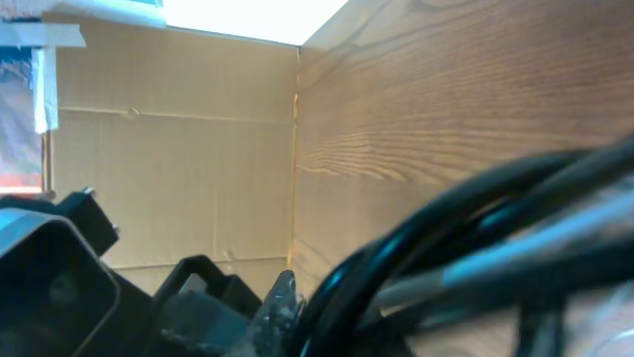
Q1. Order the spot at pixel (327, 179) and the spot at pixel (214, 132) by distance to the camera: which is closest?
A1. The spot at pixel (327, 179)

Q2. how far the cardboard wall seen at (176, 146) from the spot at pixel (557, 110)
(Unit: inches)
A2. Around 30.8 inches

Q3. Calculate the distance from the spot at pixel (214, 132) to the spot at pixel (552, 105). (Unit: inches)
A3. Around 29.5 inches

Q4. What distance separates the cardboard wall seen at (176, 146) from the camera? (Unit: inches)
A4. Around 33.0 inches

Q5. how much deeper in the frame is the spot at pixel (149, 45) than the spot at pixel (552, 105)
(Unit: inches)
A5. Around 19.2 inches

